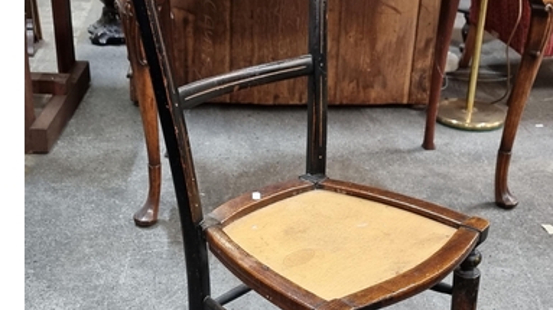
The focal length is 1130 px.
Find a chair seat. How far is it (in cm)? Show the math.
Position in the image: (340, 245)
Endpoints: (207, 237), (469, 248)
Apparent size = √((469 - 207)² + (248 - 237)²) = 262 px
Real size ≈ 36.1 cm
Depth = focal length × real size / apparent size = 1130 × 36.1 / 262 = 155.7 cm
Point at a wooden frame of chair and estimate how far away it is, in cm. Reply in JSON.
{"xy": [316, 219], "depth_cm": 161.8}
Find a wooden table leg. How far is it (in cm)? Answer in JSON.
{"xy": [143, 93], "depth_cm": 224.1}
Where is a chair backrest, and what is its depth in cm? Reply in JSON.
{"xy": [223, 84], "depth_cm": 160.0}
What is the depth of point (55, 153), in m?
2.685
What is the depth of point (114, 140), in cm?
278.0
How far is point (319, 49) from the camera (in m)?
1.662
